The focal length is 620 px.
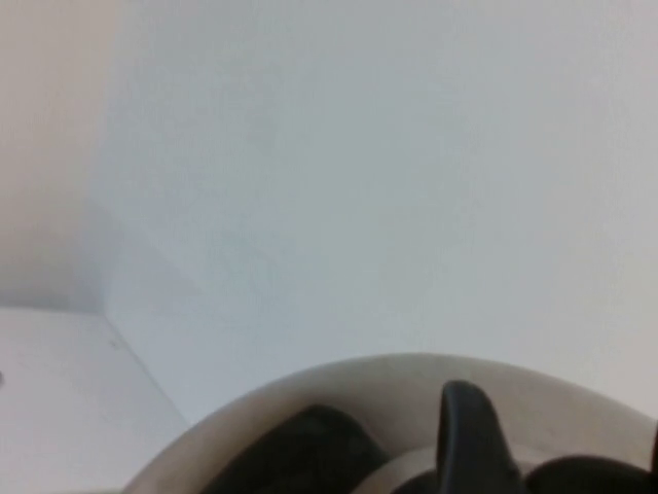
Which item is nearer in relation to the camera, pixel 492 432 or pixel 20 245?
pixel 492 432

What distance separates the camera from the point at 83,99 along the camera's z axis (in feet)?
4.170

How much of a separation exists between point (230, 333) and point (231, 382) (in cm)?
6.0

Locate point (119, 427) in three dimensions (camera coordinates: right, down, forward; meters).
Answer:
(-0.294, 0.237, 0.892)

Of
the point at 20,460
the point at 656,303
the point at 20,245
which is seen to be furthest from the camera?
the point at 20,245

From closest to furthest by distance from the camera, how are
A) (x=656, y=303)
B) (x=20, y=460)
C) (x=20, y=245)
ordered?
(x=656, y=303) → (x=20, y=460) → (x=20, y=245)

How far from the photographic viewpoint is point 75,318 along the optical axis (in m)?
1.258

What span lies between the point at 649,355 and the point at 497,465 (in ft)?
1.086

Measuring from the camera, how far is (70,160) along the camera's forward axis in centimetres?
129.0

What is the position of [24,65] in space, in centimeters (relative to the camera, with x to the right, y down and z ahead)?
(-57.9, -37.3, 120.2)

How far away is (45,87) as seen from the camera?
123.2 cm

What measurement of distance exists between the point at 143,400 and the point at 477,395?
95.8 centimetres

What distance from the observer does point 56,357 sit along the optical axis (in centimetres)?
106.0

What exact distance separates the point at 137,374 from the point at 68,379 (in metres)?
0.120

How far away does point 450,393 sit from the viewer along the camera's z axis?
0.110m

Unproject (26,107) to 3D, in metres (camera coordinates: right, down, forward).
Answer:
(-0.585, -0.297, 1.223)

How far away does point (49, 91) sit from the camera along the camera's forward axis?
4.057 feet

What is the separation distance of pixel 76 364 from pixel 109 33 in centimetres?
66.0

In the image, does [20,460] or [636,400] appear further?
[20,460]

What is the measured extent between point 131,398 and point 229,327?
0.301m

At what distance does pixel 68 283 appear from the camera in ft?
4.496

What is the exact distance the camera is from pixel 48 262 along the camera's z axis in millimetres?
1337
